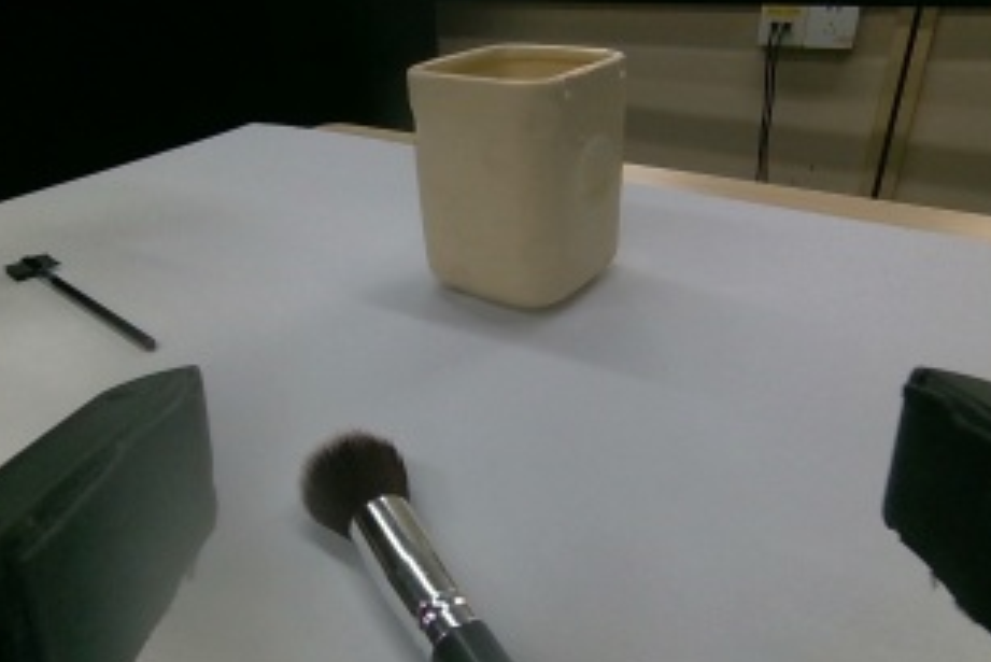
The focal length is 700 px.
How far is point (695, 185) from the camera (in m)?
0.537
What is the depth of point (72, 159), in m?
0.899
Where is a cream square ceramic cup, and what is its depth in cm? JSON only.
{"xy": [521, 104], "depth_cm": 28.3}
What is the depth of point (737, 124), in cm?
145.8
